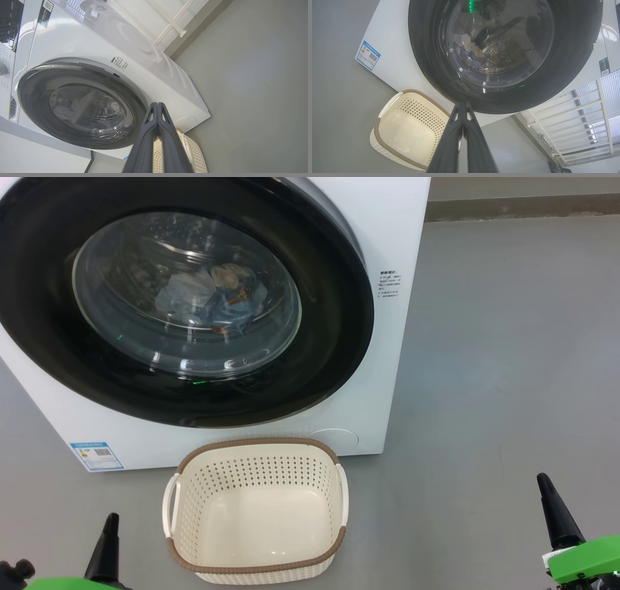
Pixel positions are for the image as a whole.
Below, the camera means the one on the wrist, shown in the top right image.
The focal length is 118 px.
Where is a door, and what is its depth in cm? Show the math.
Location: (571, 60)
Edges: (415, 56), (589, 56)
Apparent size = 589 − 415 = 174 px
True size ≈ 46.8 cm
Distance = focal length × true size ÷ apparent size = 118 × 46.8 ÷ 174 = 31.7 cm
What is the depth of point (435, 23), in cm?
31.4
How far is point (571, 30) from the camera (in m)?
0.26
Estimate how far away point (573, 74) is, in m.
0.31
